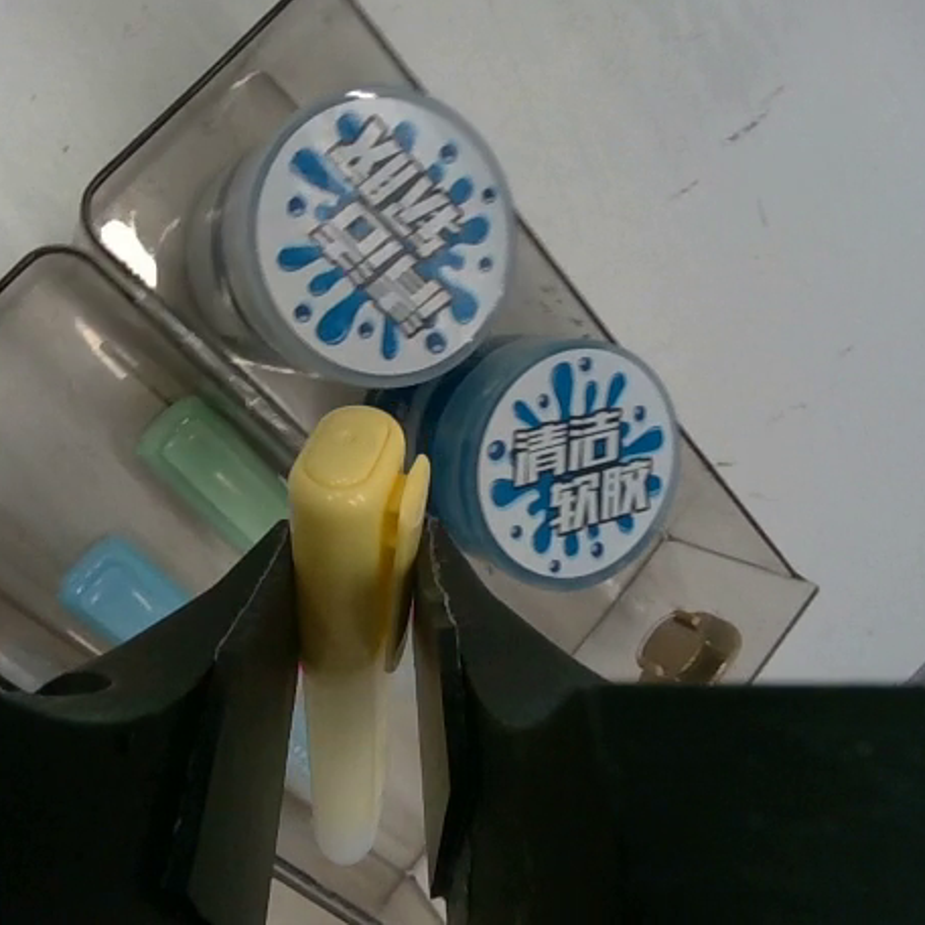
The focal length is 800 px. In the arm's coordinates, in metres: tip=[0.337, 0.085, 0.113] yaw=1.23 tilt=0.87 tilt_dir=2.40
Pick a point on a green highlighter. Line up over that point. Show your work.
Green highlighter: at (191, 447)
Going straight down, the gripper lands at: (251, 481)
Error right in the image ≈ -0.015 m
Error up in the image ≈ 0.010 m
Image right, in the arm's axes = (cos(yaw), sin(yaw)) = (cos(1.23), sin(1.23)) = (0.334, 0.942)
Image up, in the arm's axes = (-sin(yaw), cos(yaw)) = (-0.942, 0.334)
Move = error right · image right + error up · image up = -0.015 · (0.334, 0.942) + 0.010 · (-0.942, 0.334) = (-0.014, -0.011) m
Goal = tip + move = (0.337, 0.085) + (-0.014, -0.011) = (0.323, 0.074) m
Length of the move = √((-0.014)² + (-0.011)²) = 0.018 m
Lined up before the move (within 0.02 m)? 0.018 < 0.02, so yes
